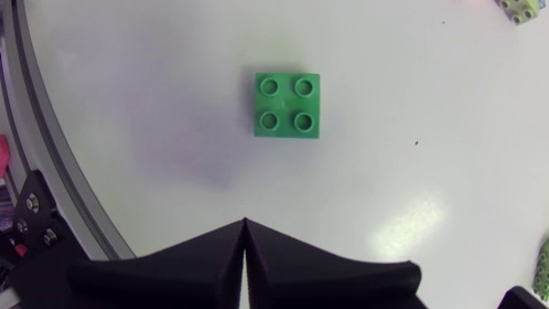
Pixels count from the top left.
| the small green brick at pixel [286, 100] aperture needed | 3.1 cm |
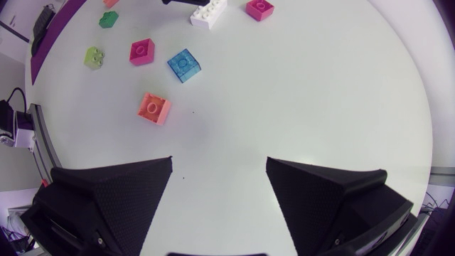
| the blue brick aperture needed | 2.9 cm |
